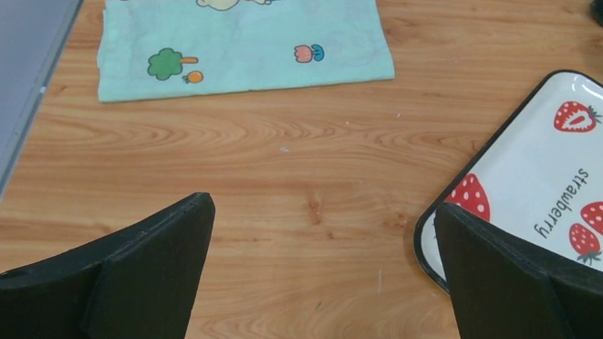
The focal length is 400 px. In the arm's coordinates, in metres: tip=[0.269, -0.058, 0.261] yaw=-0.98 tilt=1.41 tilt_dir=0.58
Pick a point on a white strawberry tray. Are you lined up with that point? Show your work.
White strawberry tray: at (582, 177)
Where the gripper would land, going straight down: (307, 313)
Gap right in the picture ≈ 0.311 m
Gap up in the picture ≈ 0.155 m
Picture right, in the arm's axes = (cos(yaw), sin(yaw)) = (cos(-0.98), sin(-0.98)) = (0.557, -0.830)
Picture up, in the arm's axes = (-sin(yaw), cos(yaw)) = (0.830, 0.557)
Move = gap right × picture right + gap up × picture up = 0.311 × (0.557, -0.830) + 0.155 × (0.830, 0.557) = (0.302, -0.172) m
Goal = tip + move = (0.269, -0.058) + (0.302, -0.172) = (0.571, -0.230) m
Length of the move = √(0.302² + (-0.172)²) = 0.348 m
Lined up (within 0.02 m)? 0.348 ≥ 0.02, so no
